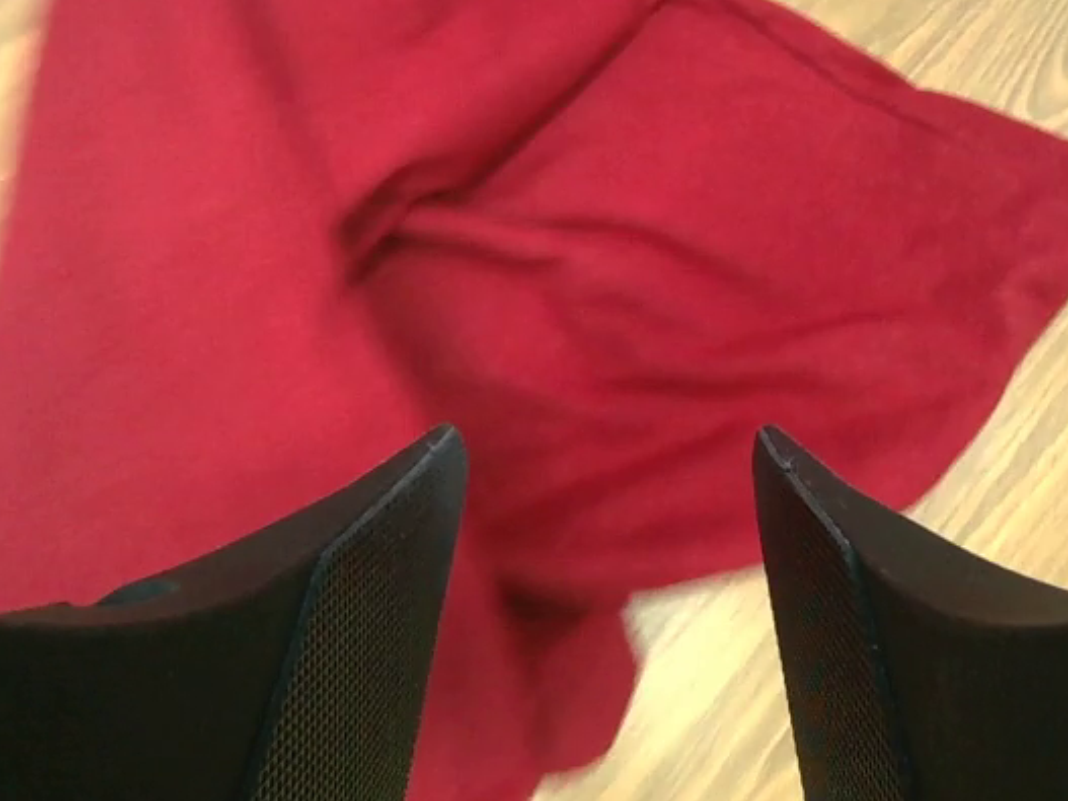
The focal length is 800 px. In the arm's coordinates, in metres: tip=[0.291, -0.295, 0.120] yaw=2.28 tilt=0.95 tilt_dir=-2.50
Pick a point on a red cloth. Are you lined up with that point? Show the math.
Red cloth: pixel (410, 140)
Going straight down, the gripper lands at: (587, 429)
Offset right in the image ≈ -0.051 m
Offset up in the image ≈ 0.081 m
Image right, in the arm's axes = (cos(yaw), sin(yaw)) = (cos(2.28), sin(2.28)) = (-0.651, 0.759)
Image up, in the arm's axes = (-sin(yaw), cos(yaw)) = (-0.759, -0.651)
Move = offset right × image right + offset up × image up = -0.051 × (-0.651, 0.759) + 0.081 × (-0.759, -0.651) = (-0.028, -0.091) m
New position = tip + move = (0.291, -0.295) + (-0.028, -0.091) = (0.263, -0.386) m
Distance to move = √((-0.028)² + (-0.091)²) = 0.095 m
Lined up (within 0.02 m)? 0.095 ≥ 0.02, so no
